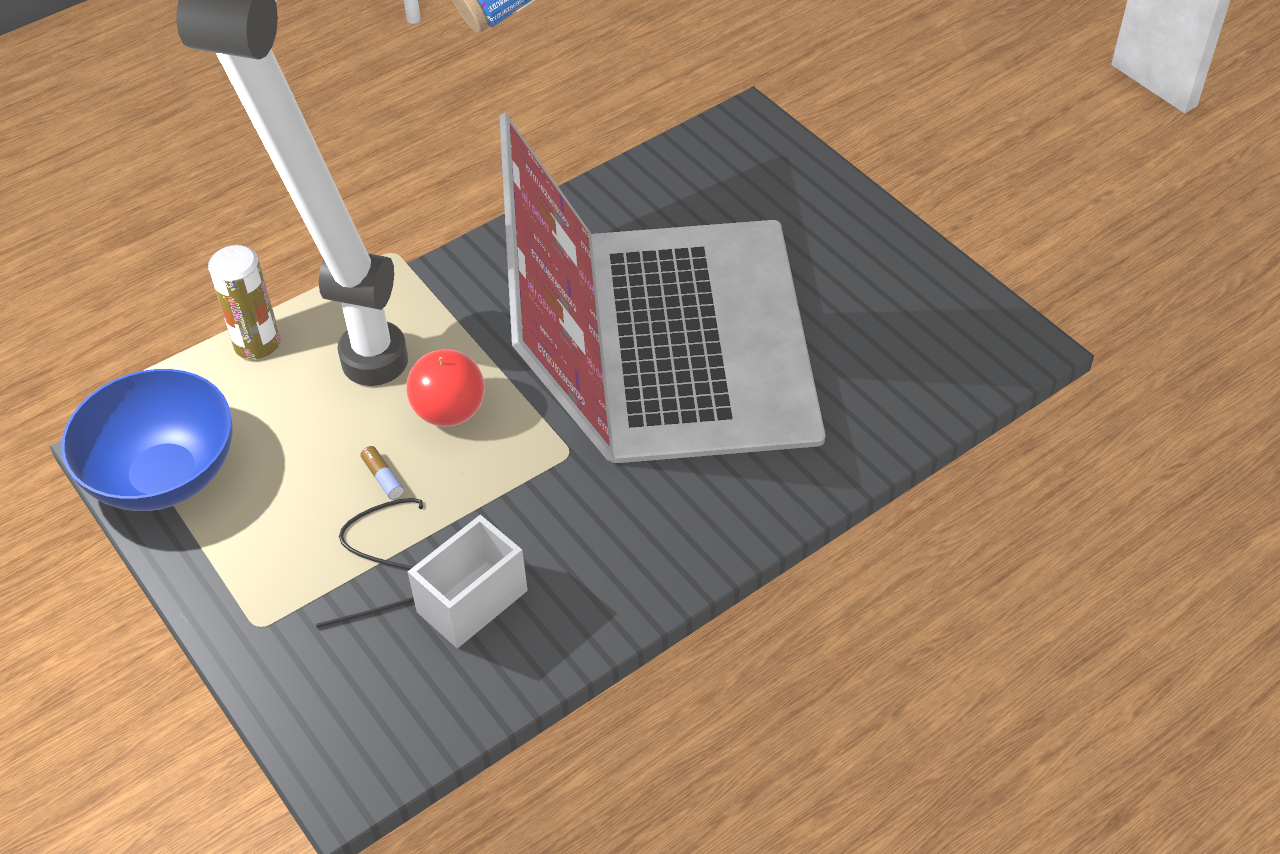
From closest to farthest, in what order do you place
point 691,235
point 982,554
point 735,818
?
point 691,235 < point 735,818 < point 982,554

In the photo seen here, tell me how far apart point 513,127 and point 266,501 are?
1.588ft

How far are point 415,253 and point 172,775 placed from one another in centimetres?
103.3

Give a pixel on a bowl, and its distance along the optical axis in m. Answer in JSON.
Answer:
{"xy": [148, 439], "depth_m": 1.738}

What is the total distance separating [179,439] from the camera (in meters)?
1.739

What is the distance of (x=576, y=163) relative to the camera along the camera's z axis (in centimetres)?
299.0

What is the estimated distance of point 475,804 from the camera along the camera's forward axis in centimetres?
217.9

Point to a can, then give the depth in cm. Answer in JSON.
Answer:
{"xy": [244, 302], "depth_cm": 174.1}

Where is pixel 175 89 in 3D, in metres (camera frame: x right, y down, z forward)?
(-0.900, -0.654, 3.148)

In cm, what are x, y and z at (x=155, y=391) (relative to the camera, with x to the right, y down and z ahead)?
(-51.7, -3.8, 173.5)

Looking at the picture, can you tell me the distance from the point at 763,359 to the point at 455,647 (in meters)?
0.477

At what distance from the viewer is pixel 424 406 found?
1703 millimetres

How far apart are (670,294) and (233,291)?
48.3cm

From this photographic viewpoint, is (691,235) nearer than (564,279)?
No

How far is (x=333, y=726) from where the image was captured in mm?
1522

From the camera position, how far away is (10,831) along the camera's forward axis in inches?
85.33

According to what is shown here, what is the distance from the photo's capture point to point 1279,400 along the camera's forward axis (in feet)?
8.523

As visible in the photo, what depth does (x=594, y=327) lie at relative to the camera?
179.9 cm

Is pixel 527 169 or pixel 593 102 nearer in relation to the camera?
pixel 527 169
